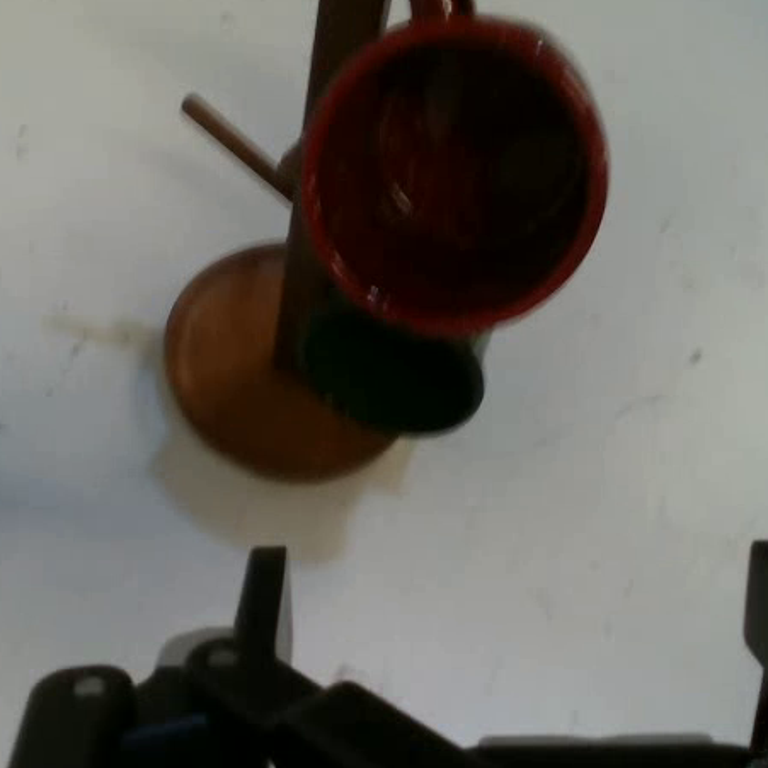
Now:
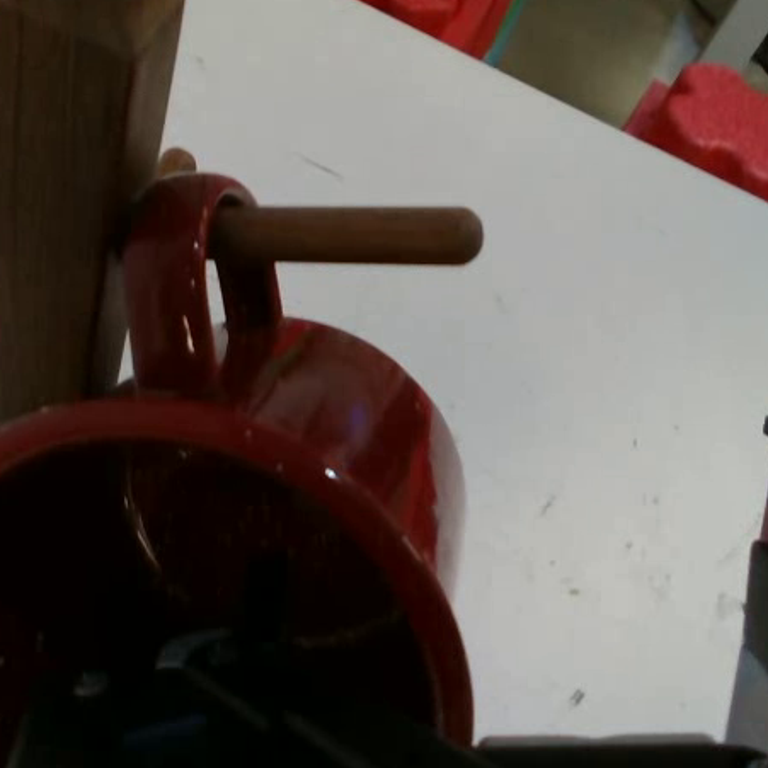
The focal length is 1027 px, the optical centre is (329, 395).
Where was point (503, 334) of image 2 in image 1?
[616, 104]
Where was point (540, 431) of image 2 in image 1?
[653, 173]
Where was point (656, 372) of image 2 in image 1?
[748, 119]
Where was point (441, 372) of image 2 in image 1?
hidden
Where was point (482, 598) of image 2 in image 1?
[617, 294]
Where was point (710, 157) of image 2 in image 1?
out of view
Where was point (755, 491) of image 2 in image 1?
out of view
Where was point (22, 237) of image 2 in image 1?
out of view
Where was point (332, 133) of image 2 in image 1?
out of view
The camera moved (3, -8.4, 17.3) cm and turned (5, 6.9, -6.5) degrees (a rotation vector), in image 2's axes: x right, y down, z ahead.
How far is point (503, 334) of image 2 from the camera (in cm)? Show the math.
In image 1: (616, 104)
Lens distortion: small
Corrected for the turn = (616, 104) rotated by (-5, -6.9, 6.5) degrees = (507, 231)
Parallax in y = 231 - 334 = -103 px
Pixels from centre = 231 - 395 = -164 px
Depth = (focal length * move down - pixels from centre * move ahead) / parallax = (1027 * (-8.4) - (-164) * 17.3) / (-103) = (-8626.8 - (-2837.2)) / (-103) = -5789.6 / (-103) = 56.2 cm
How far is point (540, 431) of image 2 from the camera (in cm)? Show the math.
In image 1: (653, 173)
Lens distortion: small
Corrected for the turn = (653, 173) rotated by (-5, -6.9, 6.5) degrees = (535, 300)
Parallax in y = 300 - 431 = -131 px
Pixels from centre = 300 - 395 = -95 px
Depth = (focal length * move down - pixels from centre * move ahead) / parallax = (1027 * (-8.4) - (-95) * 17.3) / (-131) = (-8626.8 - (-1643.5)) / (-131) = -6983.3 / (-131) = 53.3 cm
